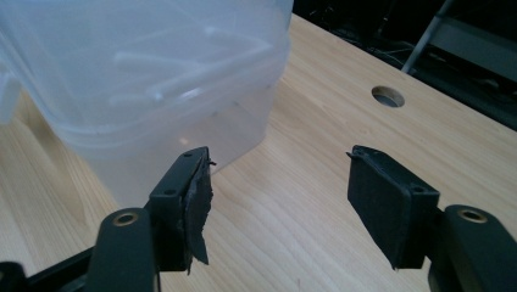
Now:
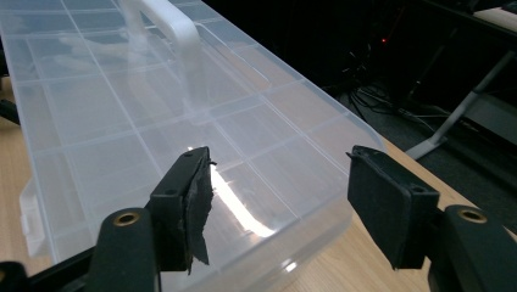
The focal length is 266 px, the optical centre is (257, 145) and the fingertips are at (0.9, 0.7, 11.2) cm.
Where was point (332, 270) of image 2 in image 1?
[292, 136]
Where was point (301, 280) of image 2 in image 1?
[264, 145]
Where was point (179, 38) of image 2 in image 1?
out of view
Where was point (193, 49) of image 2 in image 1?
out of view
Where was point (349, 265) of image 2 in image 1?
[307, 132]
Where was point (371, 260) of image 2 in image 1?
[329, 130]
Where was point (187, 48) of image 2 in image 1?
out of view
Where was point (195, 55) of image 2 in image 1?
out of view
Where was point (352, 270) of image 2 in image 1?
[310, 135]
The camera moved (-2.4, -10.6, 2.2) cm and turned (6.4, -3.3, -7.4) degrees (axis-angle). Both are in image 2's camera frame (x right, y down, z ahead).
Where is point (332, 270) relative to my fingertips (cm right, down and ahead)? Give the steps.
In image 1: (292, 136)
Lens distortion: small
Without the rotation = (292, 136) rotated by (-6.4, 3.3, 7.4) degrees = (307, 171)
Shift in y = 171 - 270 = -99 px
Pixels from centre = 171 - 145 = 26 px
Depth = (focal length * move down - pixels from centre * move ahead) / shift = (266 * (-10.6) - 26 * 2.2) / (-99) = (-2819.6 - 57.2) / (-99) = -2876.8 / (-99) = 29.1 cm
Right of the camera = (x - centre x) * depth / focal length = (332 - 257) * 29.1 / 266 = 8.2 cm
Down from the camera = (y - centre y) * depth / focal length = (270 - 145) * 29.1 / 266 = 13.7 cm
Offset = (right, down, depth) - fingertips = (8.2, 13.7, 29.1) - (0.9, 0.7, 11.2) = (7.3, 13.0, 17.9) cm
Between the fingers? no
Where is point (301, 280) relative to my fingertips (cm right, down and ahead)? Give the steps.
In image 1: (264, 145)
Lens distortion: small
Without the rotation = (264, 145) rotated by (-6.4, 3.3, 7.4) degrees = (277, 177)
Shift in y = 177 - 280 = -103 px
Pixels from centre = 177 - 145 = 32 px
Depth = (focal length * move down - pixels from centre * move ahead) / shift = (266 * (-10.6) - 32 * 2.2) / (-103) = (-2819.6 - 70.4) / (-103) = -2890 / (-103) = 28.1 cm
Right of the camera = (x - centre x) * depth / focal length = (301 - 257) * 28.1 / 266 = 4.6 cm
Down from the camera = (y - centre y) * depth / focal length = (280 - 145) * 28.1 / 266 = 14.3 cm
Offset = (right, down, depth) - fingertips = (4.6, 14.3, 28.1) - (0.9, 0.7, 11.2) = (3.7, 13.6, 16.9) cm
Between the fingers? no
